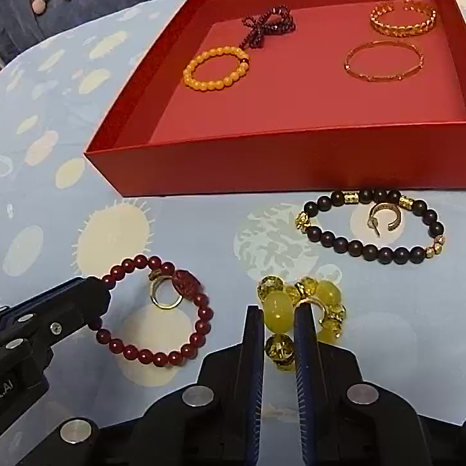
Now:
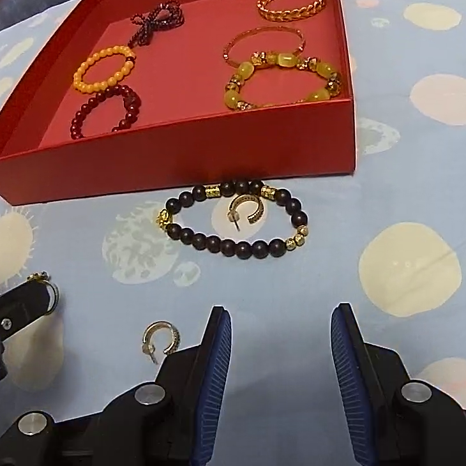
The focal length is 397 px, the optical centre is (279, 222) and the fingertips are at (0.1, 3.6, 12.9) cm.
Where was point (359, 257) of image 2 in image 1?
out of view
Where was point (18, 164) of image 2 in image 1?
[135, 156]
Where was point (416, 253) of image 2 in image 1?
out of view
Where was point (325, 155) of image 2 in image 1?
[458, 171]
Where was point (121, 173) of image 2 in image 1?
[251, 173]
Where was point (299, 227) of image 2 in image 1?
[436, 237]
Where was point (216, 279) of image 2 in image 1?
[358, 282]
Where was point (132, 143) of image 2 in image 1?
[264, 145]
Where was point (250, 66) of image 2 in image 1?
[374, 78]
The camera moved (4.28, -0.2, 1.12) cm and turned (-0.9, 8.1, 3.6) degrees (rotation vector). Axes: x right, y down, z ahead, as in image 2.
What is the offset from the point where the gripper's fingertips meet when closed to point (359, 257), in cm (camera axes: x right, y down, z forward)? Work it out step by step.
Match in image 1: out of view, so can't triangulate
Estimated depth: about 17.6 cm
Right of the camera = (x - centre x) * depth / focal length = (359 - 279) * 17.6 / 397 = 3.5 cm
Down from the camera = (y - centre y) * depth / focal length = (257 - 222) * 17.6 / 397 = 1.6 cm
Offset = (right, down, depth) - fingertips = (3.5, 1.6, 17.6) - (0.1, 3.6, 12.9) = (3.4, -2.0, 4.7) cm
Is that point where the fingertips would close? no
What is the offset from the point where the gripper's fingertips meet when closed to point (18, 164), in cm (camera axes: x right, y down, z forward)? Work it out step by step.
Match in image 1: (135, 156)
Lens distortion: too large to triangulate
Estimated depth: about 19.5 cm
Right of the camera: about -15.4 cm
Down from the camera: about -3.4 cm
Offset = (right, down, depth) - fingertips = (-15.4, -3.4, 19.5) - (0.1, 3.6, 12.9) = (-15.5, -7.0, 6.6) cm
Is that point where the fingertips would close? no
